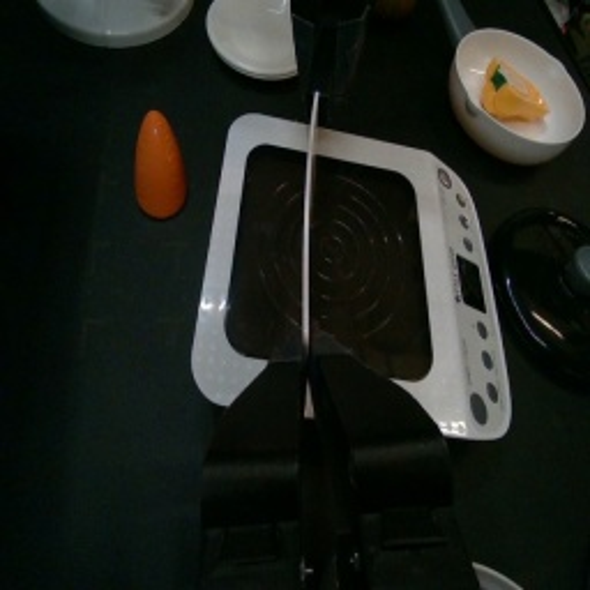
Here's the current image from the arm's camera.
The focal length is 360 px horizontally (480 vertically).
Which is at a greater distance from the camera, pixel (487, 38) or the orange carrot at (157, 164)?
I'd go with pixel (487, 38).
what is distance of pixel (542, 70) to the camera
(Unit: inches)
That's 12.8 inches.
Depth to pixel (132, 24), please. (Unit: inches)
11.0 inches, roughly.
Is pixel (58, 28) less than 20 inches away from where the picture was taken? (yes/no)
yes
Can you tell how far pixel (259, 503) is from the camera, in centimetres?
Roughly 7.0 centimetres from the viewpoint.
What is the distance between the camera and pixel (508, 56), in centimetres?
Estimated at 32.8 centimetres.
